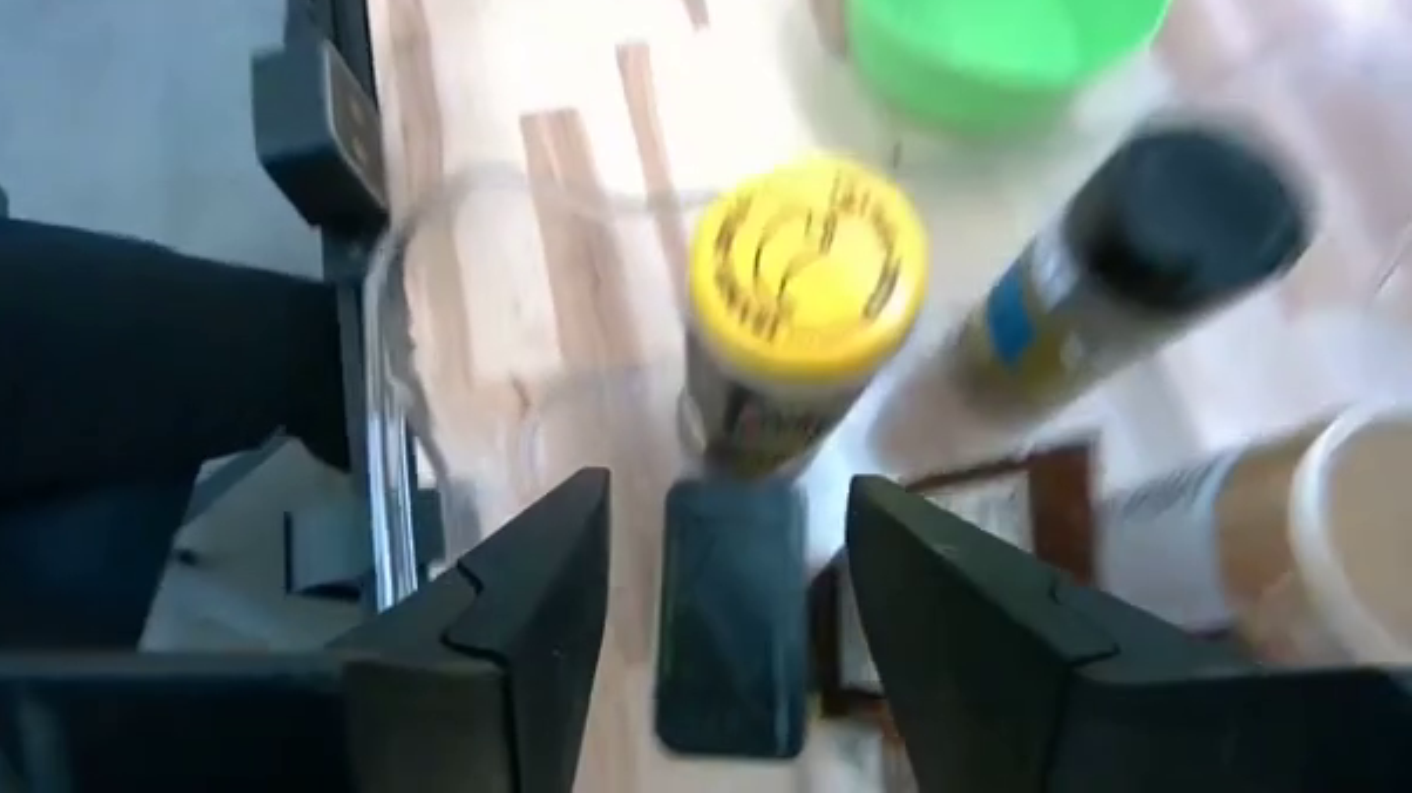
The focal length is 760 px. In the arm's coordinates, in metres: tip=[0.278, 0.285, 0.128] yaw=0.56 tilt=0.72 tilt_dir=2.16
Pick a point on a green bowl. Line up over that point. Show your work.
Green bowl: at (986, 26)
Where the gripper would land: (721, 545)
Error right in the picture ≈ 0.120 m
Error up in the picture ≈ 0.226 m
Picture right, in the arm's axes = (cos(yaw), sin(yaw)) = (cos(0.56), sin(0.56)) = (0.847, 0.531)
Picture up, in the arm's axes = (-sin(yaw), cos(yaw)) = (-0.531, 0.847)
Move = error right × picture right + error up × picture up = 0.120 × (0.847, 0.531) + 0.226 × (-0.531, 0.847) = (-0.018, 0.255) m
Goal = tip + move = (0.278, 0.285) + (-0.018, 0.255) = (0.260, 0.540) m
Length of the move = √((-0.018)² + 0.255²) = 0.256 m
Lined up to begin with (within 0.02 m)? 0.256 ≥ 0.02, so no
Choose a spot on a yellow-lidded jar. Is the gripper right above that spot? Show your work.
Yellow-lidded jar: at (810, 242)
Where the gripper would land: (721, 545)
Error right in the picture ≈ 0.019 m
Error up in the picture ≈ 0.058 m
Picture right, in the arm's axes = (cos(yaw), sin(yaw)) = (cos(0.56), sin(0.56)) = (0.847, 0.531)
Picture up, in the arm's axes = (-sin(yaw), cos(yaw)) = (-0.531, 0.847)
Move = error right × picture right + error up × picture up = 0.019 × (0.847, 0.531) + 0.058 × (-0.531, 0.847) = (-0.015, 0.059) m
Goal = tip + move = (0.278, 0.285) + (-0.015, 0.059) = (0.263, 0.344) m
Length of the move = √((-0.015)² + 0.059²) = 0.061 m
Lined up (within 0.02 m)? 0.061 ≥ 0.02, so no
